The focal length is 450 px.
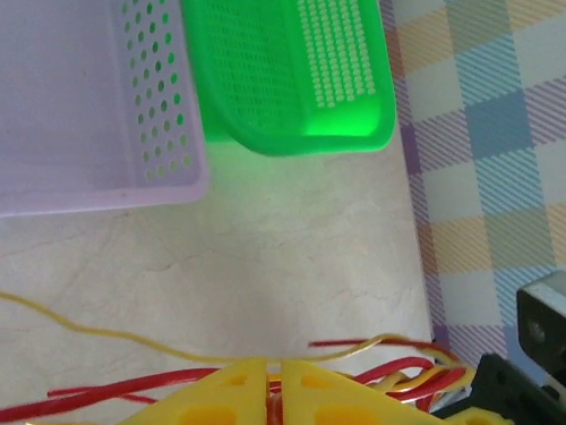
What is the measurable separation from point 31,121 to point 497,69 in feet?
2.143

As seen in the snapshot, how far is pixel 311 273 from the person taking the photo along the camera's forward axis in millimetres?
490

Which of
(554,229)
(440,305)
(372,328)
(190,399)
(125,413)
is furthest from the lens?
(440,305)

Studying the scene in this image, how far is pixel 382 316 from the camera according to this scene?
22.85 inches

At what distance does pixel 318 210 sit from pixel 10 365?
34.0 cm

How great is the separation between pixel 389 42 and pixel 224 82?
18.88 inches

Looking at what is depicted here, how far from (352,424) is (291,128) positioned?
1.453 ft

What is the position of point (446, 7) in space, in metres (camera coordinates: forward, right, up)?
(0.732, 0.268, 0.336)

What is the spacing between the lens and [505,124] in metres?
0.681

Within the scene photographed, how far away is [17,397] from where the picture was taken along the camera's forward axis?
0.871ft

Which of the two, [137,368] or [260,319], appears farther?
[260,319]

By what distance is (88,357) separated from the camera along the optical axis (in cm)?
30.1

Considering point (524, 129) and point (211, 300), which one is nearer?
point (211, 300)

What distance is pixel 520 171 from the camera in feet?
2.200

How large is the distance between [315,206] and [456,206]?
0.331 m

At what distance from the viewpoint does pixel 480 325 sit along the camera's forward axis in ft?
2.344

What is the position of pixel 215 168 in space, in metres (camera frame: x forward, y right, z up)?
(0.412, -0.063, 0.041)

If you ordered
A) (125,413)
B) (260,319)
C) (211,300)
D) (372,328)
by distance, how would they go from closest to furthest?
(125,413) → (211,300) → (260,319) → (372,328)

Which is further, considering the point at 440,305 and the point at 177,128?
the point at 440,305

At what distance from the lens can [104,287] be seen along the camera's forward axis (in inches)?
12.47

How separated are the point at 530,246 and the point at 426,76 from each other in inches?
12.67

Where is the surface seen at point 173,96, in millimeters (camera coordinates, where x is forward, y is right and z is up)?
(307, -76, 80)

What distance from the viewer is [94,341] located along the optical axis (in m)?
0.305
